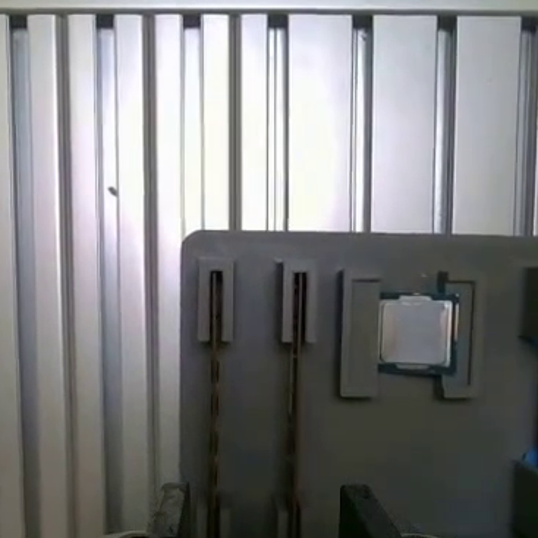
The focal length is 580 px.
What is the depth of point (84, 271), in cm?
27.3
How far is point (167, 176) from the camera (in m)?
0.270
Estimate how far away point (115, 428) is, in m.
0.280
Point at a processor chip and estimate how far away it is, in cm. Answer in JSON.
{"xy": [417, 321], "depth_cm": 26.1}
